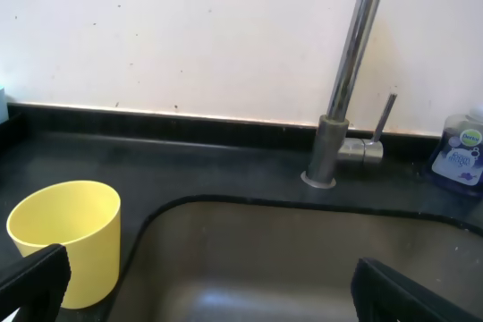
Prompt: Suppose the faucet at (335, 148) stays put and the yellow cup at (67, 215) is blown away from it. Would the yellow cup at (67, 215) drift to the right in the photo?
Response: no

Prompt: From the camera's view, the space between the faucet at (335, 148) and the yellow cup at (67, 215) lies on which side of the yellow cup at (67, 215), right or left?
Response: right

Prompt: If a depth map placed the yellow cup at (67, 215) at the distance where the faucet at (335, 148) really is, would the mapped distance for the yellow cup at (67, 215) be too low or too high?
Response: too high

